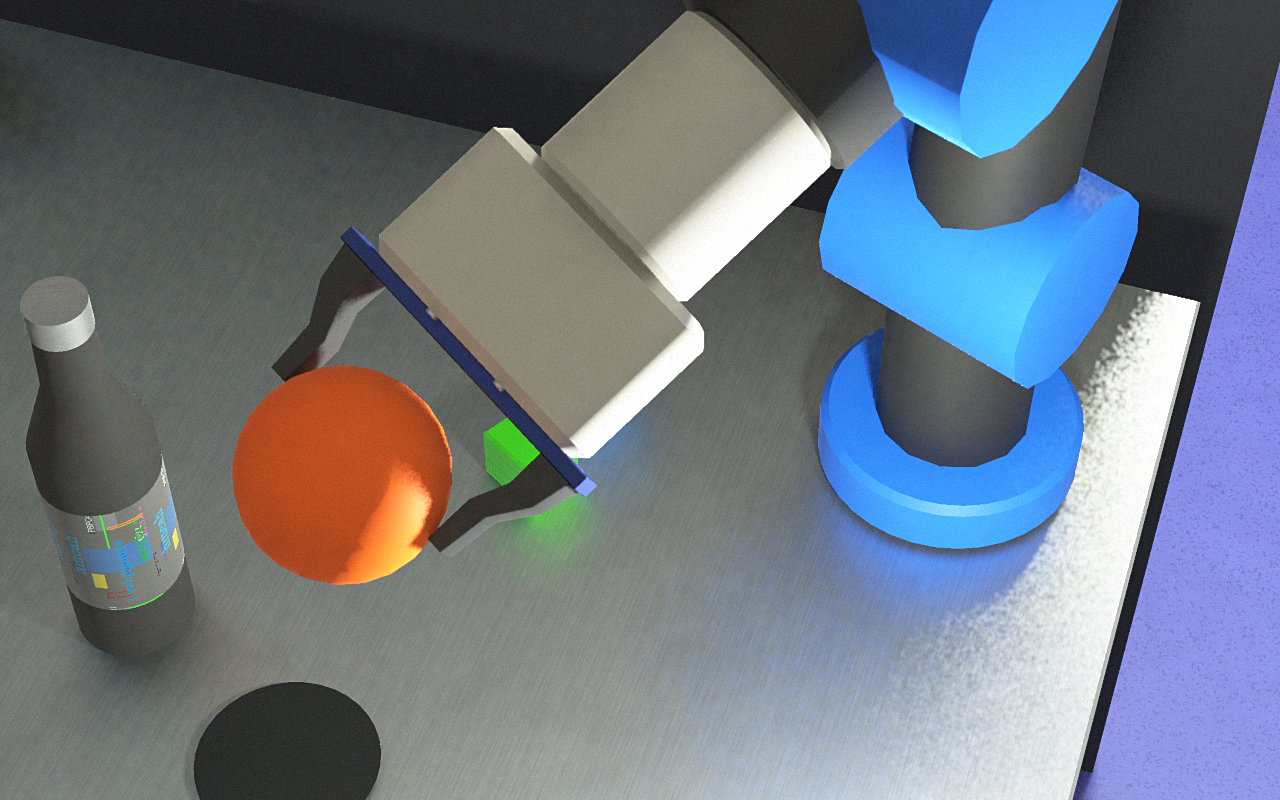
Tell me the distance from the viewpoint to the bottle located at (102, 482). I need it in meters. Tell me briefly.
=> 1.13 metres.
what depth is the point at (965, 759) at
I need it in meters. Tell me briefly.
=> 1.19 metres or so.
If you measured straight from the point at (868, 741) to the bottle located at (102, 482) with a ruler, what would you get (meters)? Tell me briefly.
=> About 0.39 metres.
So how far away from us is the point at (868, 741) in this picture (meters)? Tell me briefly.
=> 1.20 metres, roughly.
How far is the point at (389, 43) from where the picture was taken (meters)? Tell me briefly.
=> Approximately 1.71 metres.
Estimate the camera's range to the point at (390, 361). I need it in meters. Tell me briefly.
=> I'd say 1.36 metres.
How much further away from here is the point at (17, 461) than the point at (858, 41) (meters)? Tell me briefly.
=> 0.51 metres farther.
